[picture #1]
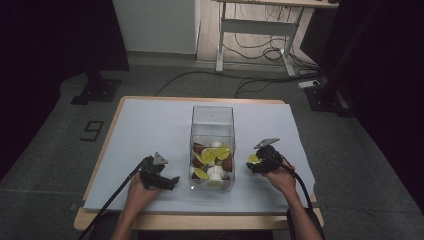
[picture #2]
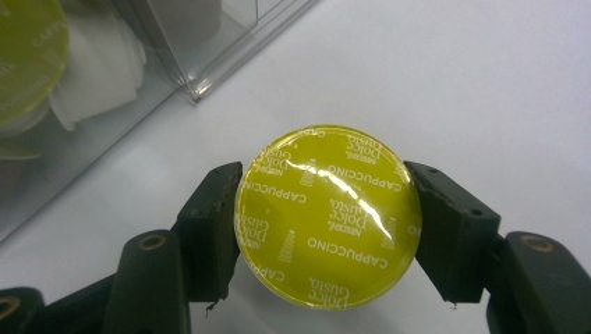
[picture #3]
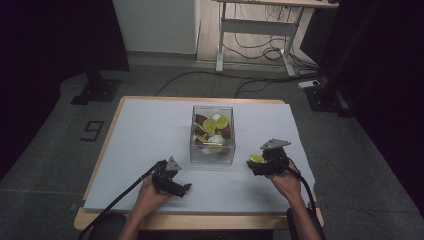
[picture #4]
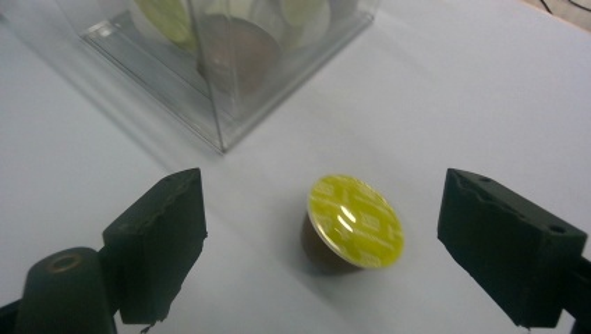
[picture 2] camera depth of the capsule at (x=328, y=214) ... 73 millimetres
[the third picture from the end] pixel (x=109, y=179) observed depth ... 133 millimetres
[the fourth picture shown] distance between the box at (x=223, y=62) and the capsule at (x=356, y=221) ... 103 millimetres
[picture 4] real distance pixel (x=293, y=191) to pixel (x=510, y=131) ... 174 millimetres
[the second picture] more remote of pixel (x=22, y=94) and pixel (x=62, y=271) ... pixel (x=62, y=271)
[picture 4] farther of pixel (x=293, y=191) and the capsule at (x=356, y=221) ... pixel (x=293, y=191)
